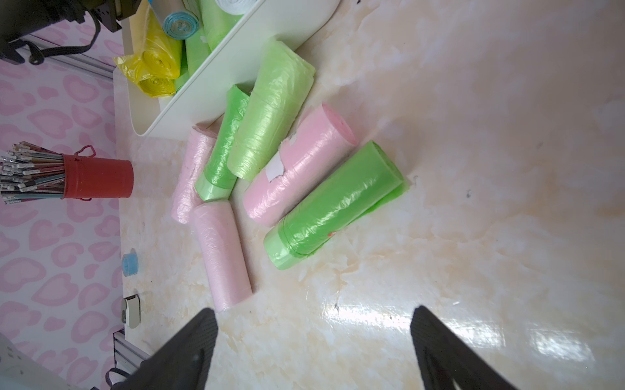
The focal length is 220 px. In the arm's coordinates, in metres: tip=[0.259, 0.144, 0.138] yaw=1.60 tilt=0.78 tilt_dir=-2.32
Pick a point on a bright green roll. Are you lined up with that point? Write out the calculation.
Bright green roll: pixel (215, 182)
Going straight down, the gripper lands at: (391, 262)
Offset right in the picture ≈ -0.215 m
Offset up in the picture ≈ 0.077 m
Picture right, in the arm's axes = (cos(yaw), sin(yaw)) = (cos(1.60), sin(1.60)) = (-0.029, 1.000)
Picture up, in the arm's axes = (-sin(yaw), cos(yaw)) = (-1.000, -0.029)
Move = offset right × picture right + offset up × picture up = -0.215 × (-0.029, 1.000) + 0.077 × (-1.000, -0.029) = (-0.071, -0.217) m
Goal = tip + move = (0.259, 0.144) + (-0.071, -0.217) = (0.188, -0.073) m
Distance to move = √((-0.071)² + (-0.217)²) = 0.228 m
Lined up (within 0.02 m)? 0.228 ≥ 0.02, so no
